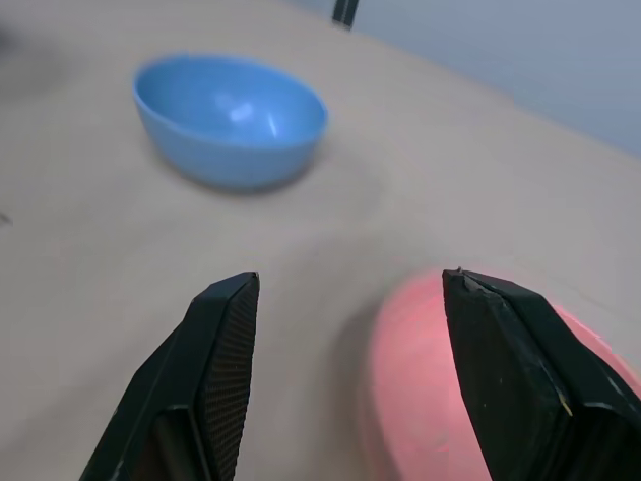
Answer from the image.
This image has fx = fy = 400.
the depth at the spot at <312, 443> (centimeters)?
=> 16.3 cm
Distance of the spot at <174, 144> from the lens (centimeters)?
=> 23.1 cm
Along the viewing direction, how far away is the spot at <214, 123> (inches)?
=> 12.3 in
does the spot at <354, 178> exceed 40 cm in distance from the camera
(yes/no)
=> No
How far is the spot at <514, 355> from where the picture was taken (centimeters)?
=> 6.6 cm
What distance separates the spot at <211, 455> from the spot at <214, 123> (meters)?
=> 0.287 m
